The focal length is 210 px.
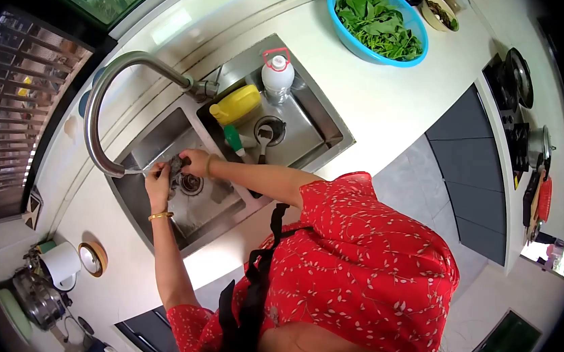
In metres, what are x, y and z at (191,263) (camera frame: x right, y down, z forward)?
(-0.284, 0.277, 0.571)

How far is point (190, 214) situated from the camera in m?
0.77

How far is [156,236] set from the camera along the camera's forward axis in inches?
13.81

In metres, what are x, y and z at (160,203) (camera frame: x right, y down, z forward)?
(-0.252, 0.059, 0.377)

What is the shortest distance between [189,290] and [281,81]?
536 mm

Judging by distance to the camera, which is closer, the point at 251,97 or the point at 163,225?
the point at 163,225

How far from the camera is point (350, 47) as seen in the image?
49.4 cm

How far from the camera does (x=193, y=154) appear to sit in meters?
0.44

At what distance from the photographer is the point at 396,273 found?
125mm

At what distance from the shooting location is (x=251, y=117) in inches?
28.85

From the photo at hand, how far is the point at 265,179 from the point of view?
364 millimetres

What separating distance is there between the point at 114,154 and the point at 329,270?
27.77 inches

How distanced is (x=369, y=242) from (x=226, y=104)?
0.49m

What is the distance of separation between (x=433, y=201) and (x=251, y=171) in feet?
5.56

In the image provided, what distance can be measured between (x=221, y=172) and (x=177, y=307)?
0.899 ft

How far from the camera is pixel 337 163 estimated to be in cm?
57.0

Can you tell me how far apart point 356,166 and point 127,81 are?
0.69 meters

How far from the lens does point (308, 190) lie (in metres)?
0.28

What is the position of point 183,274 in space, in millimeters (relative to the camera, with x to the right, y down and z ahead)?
(-190, 193, 338)
